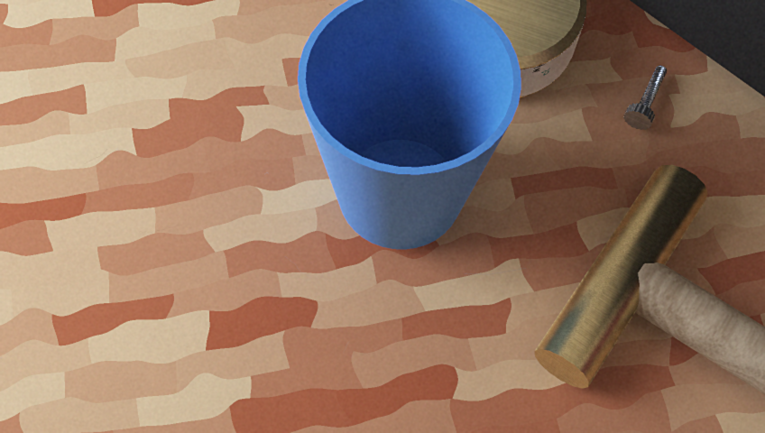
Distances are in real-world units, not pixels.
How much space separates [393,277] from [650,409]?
0.419 ft

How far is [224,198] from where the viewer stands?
0.44 metres

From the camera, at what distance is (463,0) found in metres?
0.37

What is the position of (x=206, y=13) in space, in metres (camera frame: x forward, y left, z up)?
(0.485, 0.094, 0.108)

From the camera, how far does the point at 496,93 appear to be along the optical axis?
0.37 metres

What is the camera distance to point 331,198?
1.445 ft

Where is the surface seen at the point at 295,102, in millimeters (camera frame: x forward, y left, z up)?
(463, 44, 58)

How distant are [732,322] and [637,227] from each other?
0.06m

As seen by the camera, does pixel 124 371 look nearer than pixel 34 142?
Yes

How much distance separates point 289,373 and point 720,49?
267mm

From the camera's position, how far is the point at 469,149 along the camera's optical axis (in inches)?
16.34

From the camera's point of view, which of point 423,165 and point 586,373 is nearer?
point 586,373

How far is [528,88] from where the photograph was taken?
456 mm

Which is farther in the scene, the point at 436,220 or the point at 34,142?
the point at 34,142

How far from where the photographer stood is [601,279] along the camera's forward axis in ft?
1.31

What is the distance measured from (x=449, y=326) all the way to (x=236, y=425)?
0.340ft

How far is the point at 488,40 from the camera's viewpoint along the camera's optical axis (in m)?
0.37
